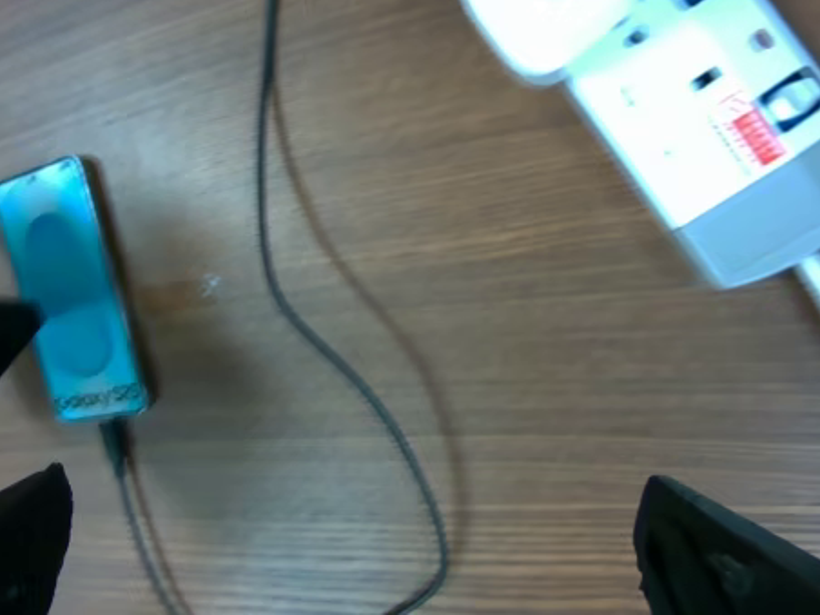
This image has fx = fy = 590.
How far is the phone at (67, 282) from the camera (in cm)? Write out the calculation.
Real size: about 14.3 cm
Edge pixels: (36, 170), (106, 417)
Size in the image = sqrt((106 - 36)^2 + (417 - 170)^2) = 257 px
Distance from the camera = focal length * real size / size in the image = 590 * 14.3 / 257 = 32.8 cm
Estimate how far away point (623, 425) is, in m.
0.255
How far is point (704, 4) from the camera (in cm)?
20.2
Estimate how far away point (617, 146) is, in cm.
21.9
